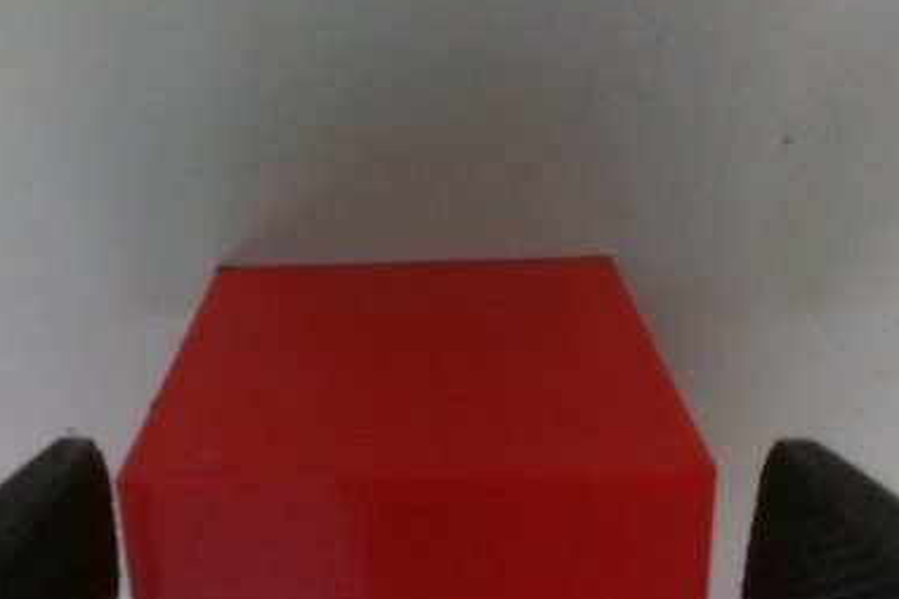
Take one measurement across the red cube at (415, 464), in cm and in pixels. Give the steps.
Real size: about 5.4 cm
Endpoints: (123, 464), (711, 464)
Size in pixels = 711 - 123 = 588 px
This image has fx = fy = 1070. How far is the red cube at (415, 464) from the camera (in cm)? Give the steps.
Depth = focal length * real size / size in pixels = 1070 * 5.4 / 588 = 9.8 cm
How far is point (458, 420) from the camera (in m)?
0.10
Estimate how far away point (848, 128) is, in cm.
13.6
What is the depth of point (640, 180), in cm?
13.9
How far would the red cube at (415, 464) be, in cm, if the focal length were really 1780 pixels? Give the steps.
Depth = focal length * real size / size in pixels = 1780 * 5.4 / 588 = 16.3 cm
